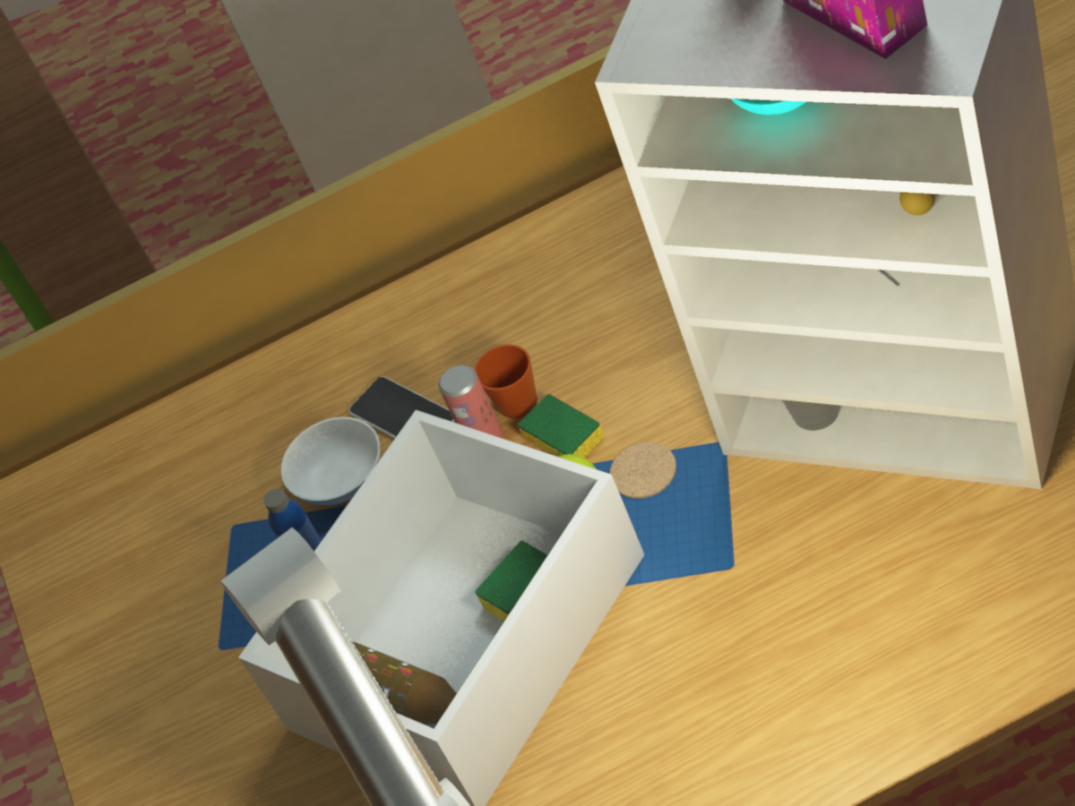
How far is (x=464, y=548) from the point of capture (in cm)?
296.4

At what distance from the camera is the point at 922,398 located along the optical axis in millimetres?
2733

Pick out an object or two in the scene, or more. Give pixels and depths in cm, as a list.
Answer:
- cup (508, 380): 310.6 cm
- sponge (510, 579): 286.2 cm

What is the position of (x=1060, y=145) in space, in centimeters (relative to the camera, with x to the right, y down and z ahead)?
(71.8, -35.4, 312.8)

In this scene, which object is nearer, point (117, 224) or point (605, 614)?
point (605, 614)

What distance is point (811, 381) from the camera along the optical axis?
279.6cm

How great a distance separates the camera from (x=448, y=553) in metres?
2.967

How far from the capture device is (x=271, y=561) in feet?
7.286

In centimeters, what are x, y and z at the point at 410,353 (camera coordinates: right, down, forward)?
(-17.9, -7.0, 321.6)

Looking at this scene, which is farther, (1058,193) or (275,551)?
(1058,193)

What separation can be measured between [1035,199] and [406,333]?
100.2cm

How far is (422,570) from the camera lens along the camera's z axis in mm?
2961

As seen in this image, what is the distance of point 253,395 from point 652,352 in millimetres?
586

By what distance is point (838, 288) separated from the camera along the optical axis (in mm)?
2702

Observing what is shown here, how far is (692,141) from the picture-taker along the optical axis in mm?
2547

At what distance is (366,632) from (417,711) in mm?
190

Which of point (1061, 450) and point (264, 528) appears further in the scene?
point (264, 528)

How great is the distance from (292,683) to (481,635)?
0.279 metres
